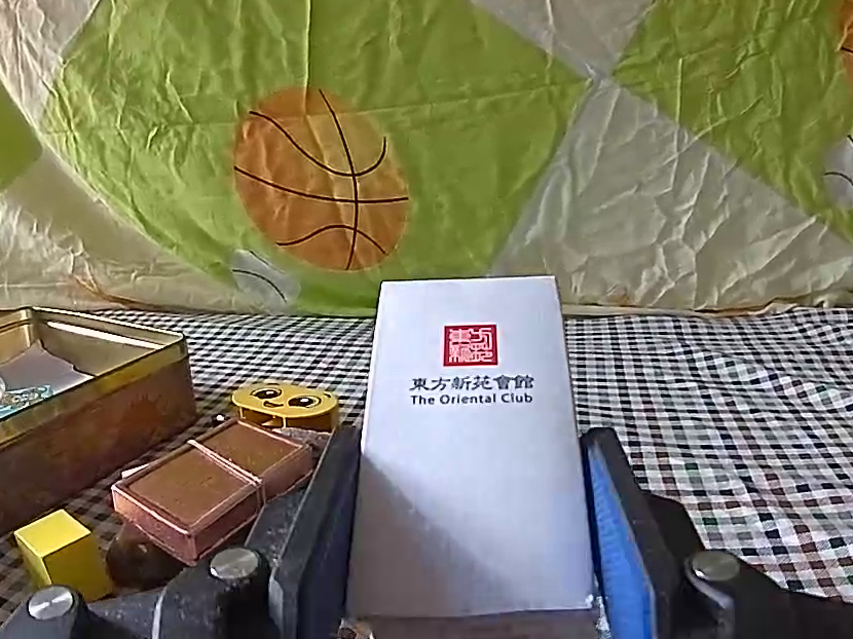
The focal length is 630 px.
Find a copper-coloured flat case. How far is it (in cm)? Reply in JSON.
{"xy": [212, 483], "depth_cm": 20.4}
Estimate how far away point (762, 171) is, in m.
0.510
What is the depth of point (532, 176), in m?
0.518
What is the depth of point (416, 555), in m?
0.095
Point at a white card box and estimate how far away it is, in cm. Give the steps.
Position in the image: (474, 457)
Edge pixels: (359, 471), (581, 462)
Apparent size = sqrt((581 - 359)^2 + (471 - 462)^2) = 222 px
Real size: about 3.9 cm
Distance = focal length * real size / apparent size = 630 * 3.9 / 222 = 11.1 cm
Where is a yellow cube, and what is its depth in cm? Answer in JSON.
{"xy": [58, 555], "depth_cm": 17.4}
